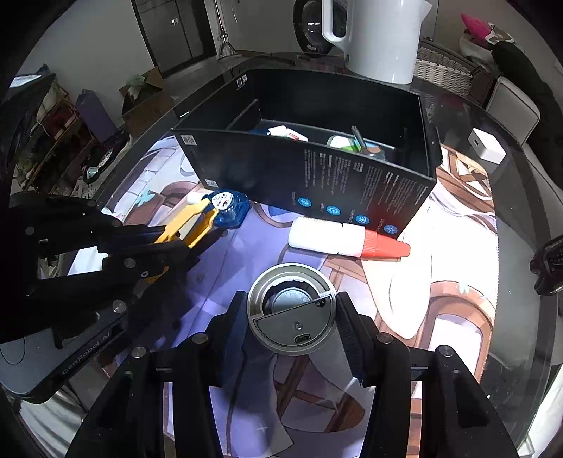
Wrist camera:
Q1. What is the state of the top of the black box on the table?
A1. It is open.

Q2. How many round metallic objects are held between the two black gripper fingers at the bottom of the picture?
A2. One round metallic object is held between the fingers.

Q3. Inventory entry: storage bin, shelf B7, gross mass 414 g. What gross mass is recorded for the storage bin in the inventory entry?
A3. 414 g

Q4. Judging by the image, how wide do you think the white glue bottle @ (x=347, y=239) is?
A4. ~2.1cm.

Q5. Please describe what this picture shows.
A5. A black gripper holds a round metallic object above a table with a colourful illustrated covering, on which there are an open black box, a white tube with a red cap and a small blue item, while another black robotic arm or gripper with yellow tips reaches in from the left.

